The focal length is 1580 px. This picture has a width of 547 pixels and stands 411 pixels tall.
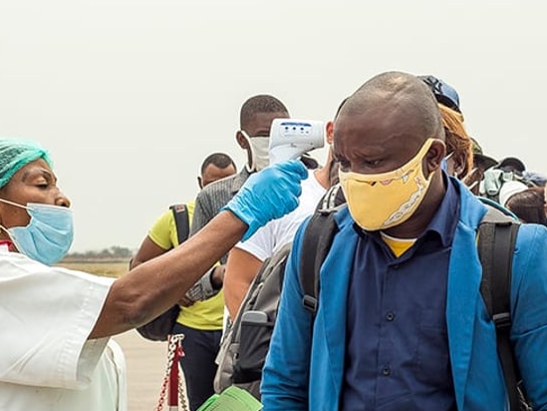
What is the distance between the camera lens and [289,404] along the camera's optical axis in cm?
360

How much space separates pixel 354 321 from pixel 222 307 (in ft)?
16.3

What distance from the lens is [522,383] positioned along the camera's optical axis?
11.2 ft

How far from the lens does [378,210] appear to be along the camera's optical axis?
3.38m

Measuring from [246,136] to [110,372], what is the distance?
3.27 meters

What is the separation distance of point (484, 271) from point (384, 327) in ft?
0.81

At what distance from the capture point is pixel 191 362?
8227 millimetres

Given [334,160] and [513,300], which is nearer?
[513,300]

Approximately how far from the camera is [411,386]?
3.33m

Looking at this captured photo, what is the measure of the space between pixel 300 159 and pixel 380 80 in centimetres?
215

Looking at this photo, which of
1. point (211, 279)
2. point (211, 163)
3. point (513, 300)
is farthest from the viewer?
point (211, 163)

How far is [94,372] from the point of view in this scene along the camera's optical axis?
373cm

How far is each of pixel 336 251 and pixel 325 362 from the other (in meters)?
0.26

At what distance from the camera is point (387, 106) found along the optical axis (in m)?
3.42

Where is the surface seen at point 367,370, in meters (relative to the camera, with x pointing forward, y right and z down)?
(3.38, 0.20, 0.35)

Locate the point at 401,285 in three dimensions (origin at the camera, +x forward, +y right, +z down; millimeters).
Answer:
(3411, 276, 173)

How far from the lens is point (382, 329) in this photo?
3383 millimetres

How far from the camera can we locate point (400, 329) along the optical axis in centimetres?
336

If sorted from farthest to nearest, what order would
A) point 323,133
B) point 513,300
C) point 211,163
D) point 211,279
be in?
1. point 211,163
2. point 211,279
3. point 323,133
4. point 513,300

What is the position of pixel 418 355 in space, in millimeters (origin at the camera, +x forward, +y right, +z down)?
(3333, 308, 317)

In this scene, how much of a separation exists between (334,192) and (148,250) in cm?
420

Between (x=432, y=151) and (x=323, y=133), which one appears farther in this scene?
(x=323, y=133)
